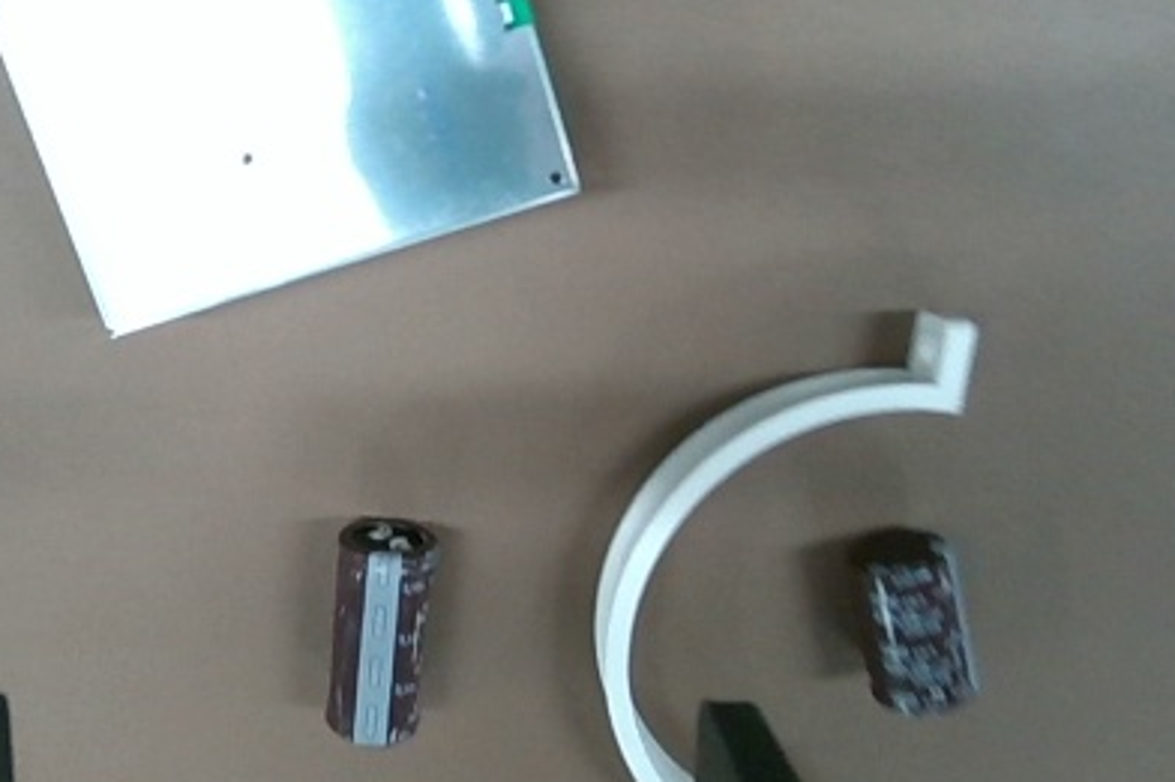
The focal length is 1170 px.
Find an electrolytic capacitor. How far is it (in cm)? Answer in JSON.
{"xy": [382, 633], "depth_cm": 33.6}
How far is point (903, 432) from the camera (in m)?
0.348
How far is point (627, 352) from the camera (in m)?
0.345
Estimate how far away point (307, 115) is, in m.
0.296
